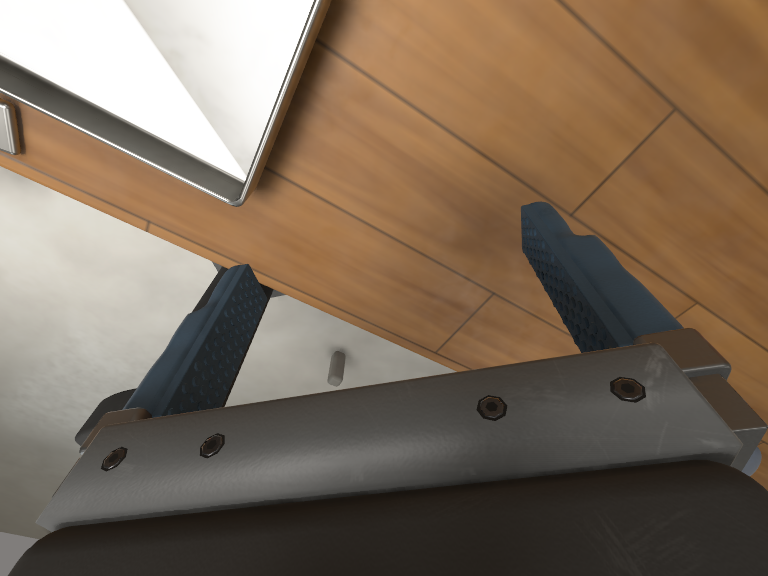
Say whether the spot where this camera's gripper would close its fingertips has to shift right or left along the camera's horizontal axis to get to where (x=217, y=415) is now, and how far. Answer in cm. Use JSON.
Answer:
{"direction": "left", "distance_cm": 3.3}

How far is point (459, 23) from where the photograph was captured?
11.63 inches

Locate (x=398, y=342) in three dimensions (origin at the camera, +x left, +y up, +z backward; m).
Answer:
(-0.020, -0.074, -0.502)

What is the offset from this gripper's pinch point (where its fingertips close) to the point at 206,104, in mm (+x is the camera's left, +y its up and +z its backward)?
(156, 148, -173)

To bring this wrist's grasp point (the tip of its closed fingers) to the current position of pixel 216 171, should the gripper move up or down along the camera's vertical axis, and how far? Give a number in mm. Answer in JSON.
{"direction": "up", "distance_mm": 99}

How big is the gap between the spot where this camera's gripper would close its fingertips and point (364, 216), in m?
0.249

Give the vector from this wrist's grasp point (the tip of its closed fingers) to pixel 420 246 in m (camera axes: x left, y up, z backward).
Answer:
(-0.041, 0.033, -0.261)

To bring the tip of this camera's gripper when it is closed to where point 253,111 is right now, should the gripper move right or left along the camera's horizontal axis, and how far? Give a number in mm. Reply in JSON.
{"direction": "left", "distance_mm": 115}

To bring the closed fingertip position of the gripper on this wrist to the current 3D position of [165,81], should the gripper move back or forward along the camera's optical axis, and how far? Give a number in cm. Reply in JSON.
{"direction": "forward", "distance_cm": 16.3}

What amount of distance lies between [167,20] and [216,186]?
128mm

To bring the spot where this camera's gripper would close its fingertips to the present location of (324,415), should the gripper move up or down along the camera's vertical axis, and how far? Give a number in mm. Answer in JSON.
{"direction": "down", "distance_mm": 36}

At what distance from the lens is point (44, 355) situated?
176.1 cm

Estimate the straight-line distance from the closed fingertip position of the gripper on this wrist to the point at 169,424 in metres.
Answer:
0.099

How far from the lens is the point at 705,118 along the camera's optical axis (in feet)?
1.099

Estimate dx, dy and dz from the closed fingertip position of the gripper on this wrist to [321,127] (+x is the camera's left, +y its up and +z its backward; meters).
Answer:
(0.057, 0.134, -0.188)

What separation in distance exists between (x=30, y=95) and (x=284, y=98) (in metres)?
0.203

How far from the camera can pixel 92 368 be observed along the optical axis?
5.945 ft

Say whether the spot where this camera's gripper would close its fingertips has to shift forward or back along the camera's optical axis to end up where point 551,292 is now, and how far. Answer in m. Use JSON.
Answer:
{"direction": "back", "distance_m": 0.034}

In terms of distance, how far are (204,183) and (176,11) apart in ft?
0.423

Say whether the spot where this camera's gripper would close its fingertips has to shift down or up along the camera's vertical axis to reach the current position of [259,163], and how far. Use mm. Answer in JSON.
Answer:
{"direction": "up", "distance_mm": 93}
